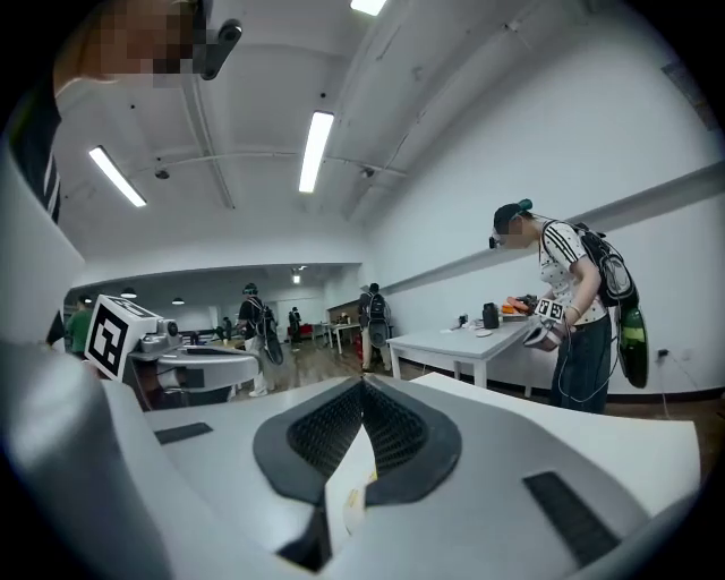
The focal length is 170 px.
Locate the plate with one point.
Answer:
(346, 493)

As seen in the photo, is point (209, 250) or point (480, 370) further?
point (209, 250)

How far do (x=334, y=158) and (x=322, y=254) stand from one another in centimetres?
182.6

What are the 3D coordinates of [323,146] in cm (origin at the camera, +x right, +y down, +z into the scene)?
(-42.9, -155.8, 150.4)

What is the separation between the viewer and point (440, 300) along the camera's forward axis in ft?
7.269

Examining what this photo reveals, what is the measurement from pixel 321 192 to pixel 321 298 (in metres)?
4.311

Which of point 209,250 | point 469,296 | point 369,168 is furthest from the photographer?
point 209,250

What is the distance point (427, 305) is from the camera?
8.010ft

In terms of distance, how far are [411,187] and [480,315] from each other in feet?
6.584

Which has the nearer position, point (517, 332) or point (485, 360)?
point (485, 360)

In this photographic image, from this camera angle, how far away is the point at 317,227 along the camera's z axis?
339.5 centimetres

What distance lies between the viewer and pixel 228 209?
8.824 ft

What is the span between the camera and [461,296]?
6.201 ft

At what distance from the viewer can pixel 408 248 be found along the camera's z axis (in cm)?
257.3

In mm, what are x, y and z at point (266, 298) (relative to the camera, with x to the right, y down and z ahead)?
(-3517, 269, 5776)

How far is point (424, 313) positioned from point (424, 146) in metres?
2.392

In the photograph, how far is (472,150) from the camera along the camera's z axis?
4.374 feet

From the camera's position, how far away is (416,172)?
2148 millimetres
